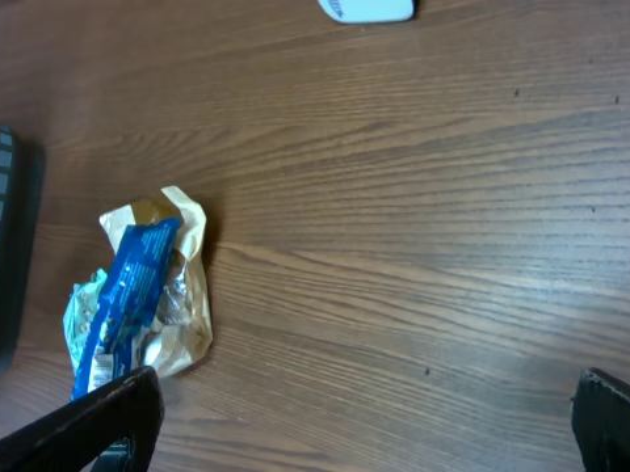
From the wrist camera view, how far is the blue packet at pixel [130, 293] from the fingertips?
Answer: Roughly 35.1 centimetres.
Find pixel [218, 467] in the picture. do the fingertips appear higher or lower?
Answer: Higher.
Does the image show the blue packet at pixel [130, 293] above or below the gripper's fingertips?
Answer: Above.
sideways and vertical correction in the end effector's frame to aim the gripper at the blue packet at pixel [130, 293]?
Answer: Left by 21.0 centimetres and down by 13.3 centimetres.
